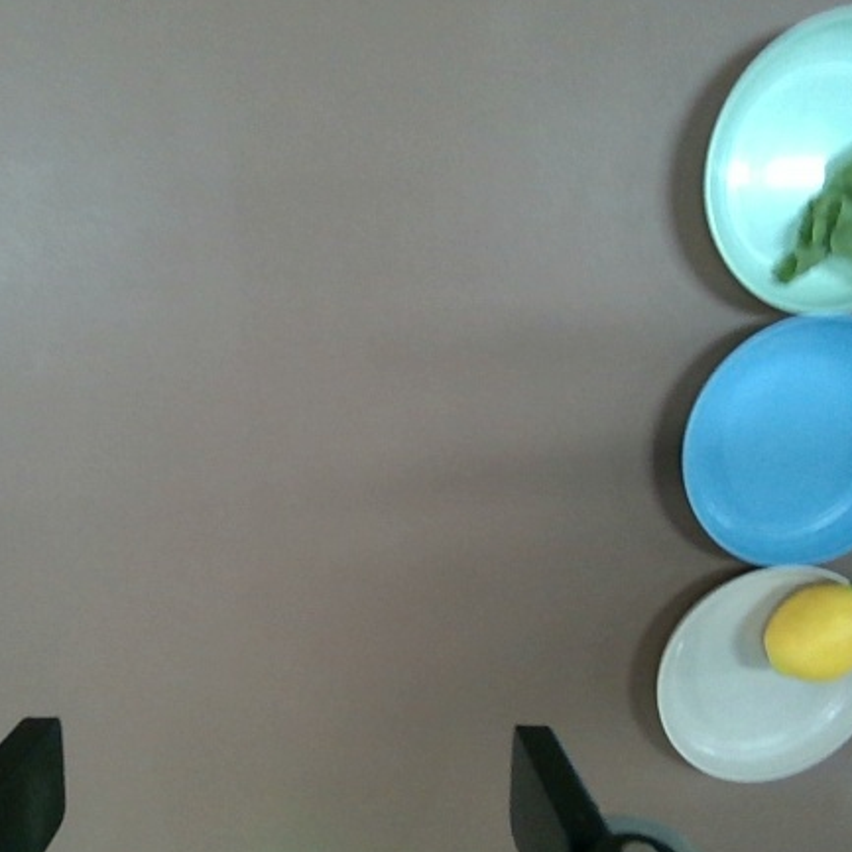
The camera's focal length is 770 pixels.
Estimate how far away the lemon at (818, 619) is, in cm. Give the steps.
True span ≈ 7.5 cm
Edges: (818, 583), (818, 679)
Apparent span = 679 − 583 = 96 px
Depth = focal length × true span / apparent span = 770 × 7.5 / 96 = 60.2 cm
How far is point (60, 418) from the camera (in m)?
0.555
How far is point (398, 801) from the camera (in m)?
0.656
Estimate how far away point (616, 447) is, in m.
0.592
